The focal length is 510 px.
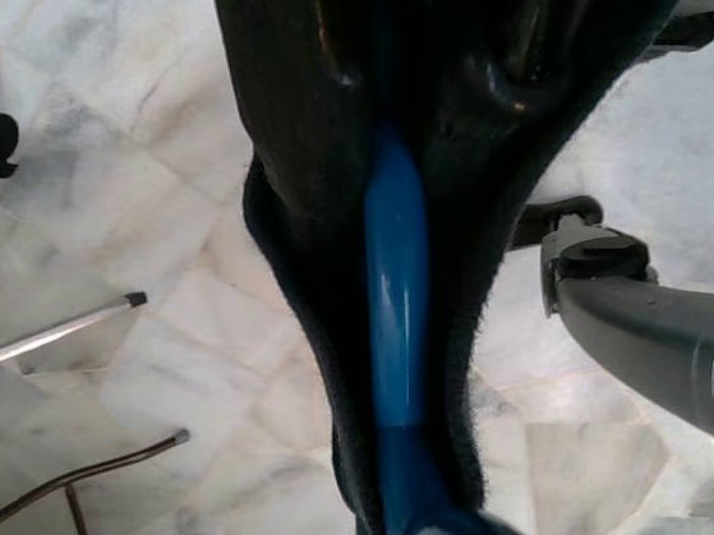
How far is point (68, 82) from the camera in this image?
0.846 metres

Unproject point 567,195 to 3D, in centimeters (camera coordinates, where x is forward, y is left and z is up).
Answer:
(80.3, -32.9, 11.2)

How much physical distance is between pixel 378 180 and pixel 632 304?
34.1 cm

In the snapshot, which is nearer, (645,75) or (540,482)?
(645,75)

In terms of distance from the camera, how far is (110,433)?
1053mm

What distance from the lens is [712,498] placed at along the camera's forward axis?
37.76 inches

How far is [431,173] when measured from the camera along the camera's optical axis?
0.071m

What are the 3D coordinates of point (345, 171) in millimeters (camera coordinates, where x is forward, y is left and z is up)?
(71, 2, 13)

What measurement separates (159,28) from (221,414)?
0.706 m

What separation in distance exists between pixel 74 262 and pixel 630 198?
0.973 metres

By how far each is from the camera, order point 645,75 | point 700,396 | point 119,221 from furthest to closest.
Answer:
point 119,221, point 645,75, point 700,396

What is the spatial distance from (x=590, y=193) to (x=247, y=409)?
0.735 metres

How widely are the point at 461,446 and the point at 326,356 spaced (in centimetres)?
2.5

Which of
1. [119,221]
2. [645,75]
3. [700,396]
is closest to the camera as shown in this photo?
[700,396]

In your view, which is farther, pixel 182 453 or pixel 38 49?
pixel 182 453

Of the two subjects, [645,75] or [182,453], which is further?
[182,453]

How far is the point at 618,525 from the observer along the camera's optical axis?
100.2cm

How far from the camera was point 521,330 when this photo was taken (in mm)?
880

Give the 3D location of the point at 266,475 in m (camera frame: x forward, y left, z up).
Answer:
(1.049, 0.192, -0.441)

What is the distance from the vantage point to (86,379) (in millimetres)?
1015

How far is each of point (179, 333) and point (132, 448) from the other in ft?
1.033

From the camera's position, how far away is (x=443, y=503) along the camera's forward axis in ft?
0.228

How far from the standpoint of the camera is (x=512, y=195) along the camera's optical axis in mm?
69
